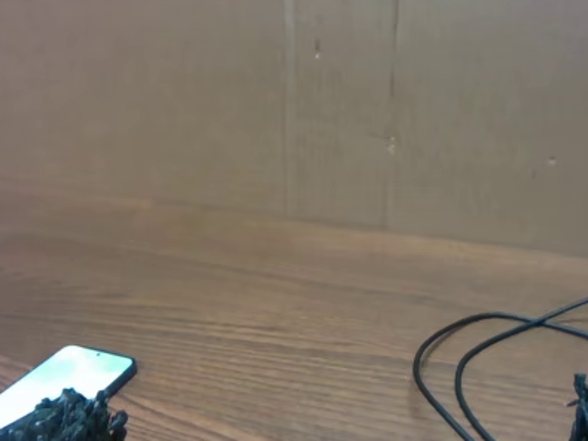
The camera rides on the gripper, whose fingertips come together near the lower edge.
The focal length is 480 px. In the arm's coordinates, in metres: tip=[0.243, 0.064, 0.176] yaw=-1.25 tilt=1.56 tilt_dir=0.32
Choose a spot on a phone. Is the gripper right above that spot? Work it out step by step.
Phone: at (87, 370)
Spot straight below the gripper: below the picture
Gap right in the picture ≈ -0.205 m
Gap up in the picture ≈ 0.232 m
Picture right, in the arm's axes = (cos(yaw), sin(yaw)) = (cos(-1.25), sin(-1.25)) = (0.315, -0.949)
Picture up, in the arm's axes = (-sin(yaw), cos(yaw)) = (0.949, 0.315)
Move = gap right * picture right + gap up * picture up = -0.205 * (0.315, -0.949) + 0.232 * (0.949, 0.315) = (0.156, 0.268) m
New position = tip + move = (0.243, 0.064) + (0.156, 0.268) = (0.399, 0.332) m
Length of the move = sqrt(0.156^2 + 0.268^2) = 0.310 m
Lined up (within 0.02 m)? 0.310 >= 0.02, so no
